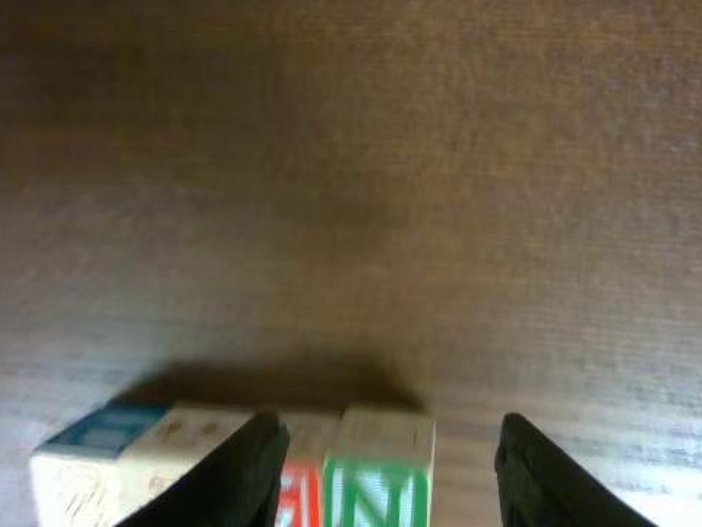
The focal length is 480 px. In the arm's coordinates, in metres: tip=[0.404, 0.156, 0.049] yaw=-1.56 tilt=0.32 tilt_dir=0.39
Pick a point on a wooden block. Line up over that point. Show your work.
Wooden block: pixel (380, 456)
Spot straight below the gripper: (410, 346)
Offset right in the image ≈ -0.006 m
Offset up in the image ≈ -0.024 m
Image right, in the arm's axes = (cos(yaw), sin(yaw)) = (cos(-1.56), sin(-1.56)) = (0.011, -1.000)
Image up, in the arm's axes = (-sin(yaw), cos(yaw)) = (1.000, 0.011)
Move = offset right × image right + offset up × image up = -0.006 × (0.011, -1.000) + (-0.024) × (1.000, 0.011) = (-0.024, 0.006) m
New position = tip + move = (0.404, 0.156) + (-0.024, 0.006) = (0.380, 0.162) m
Distance to move = √((-0.024)² + 0.006²) = 0.025 m
Already lined up (within 0.02 m)? 0.025 ≥ 0.02, so no
